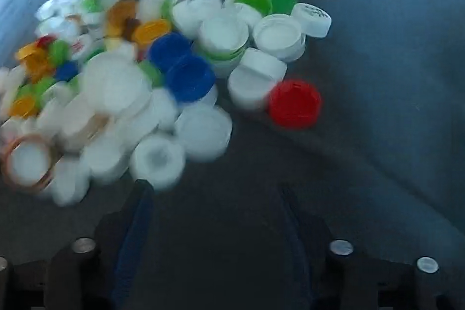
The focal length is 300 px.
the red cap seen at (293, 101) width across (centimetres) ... 3.2
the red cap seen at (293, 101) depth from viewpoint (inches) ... 6.9
